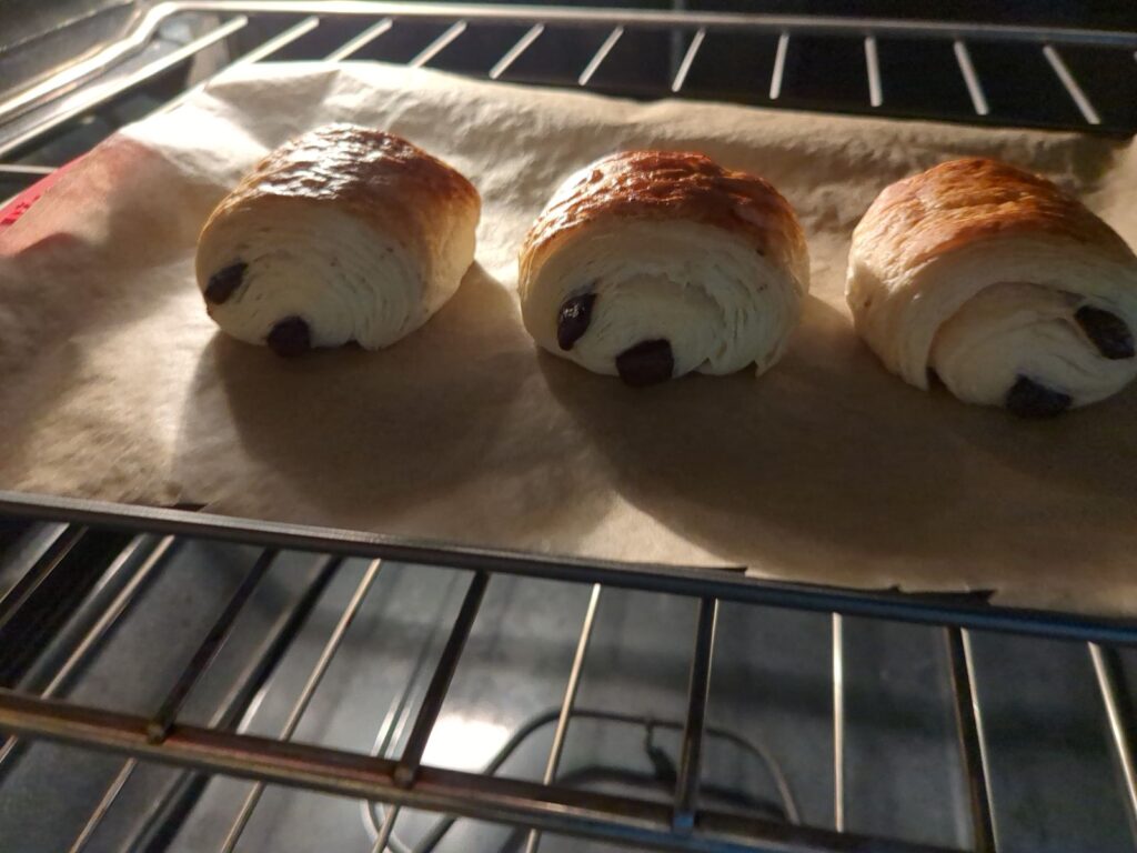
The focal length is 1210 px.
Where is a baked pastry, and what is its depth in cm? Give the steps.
Pixel: (663, 268)
Edges: (522, 270), (808, 268)
Size in the image = sqrt((808 - 522)^2 + (270 - 268)^2) = 286 px
Actual size: about 8.0 cm
Depth = focal length * actual size / size in the image = 1210 * 8.0 / 286 = 33.8 cm
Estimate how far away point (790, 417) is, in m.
0.334
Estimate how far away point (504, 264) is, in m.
0.404
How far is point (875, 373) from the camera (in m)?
0.347
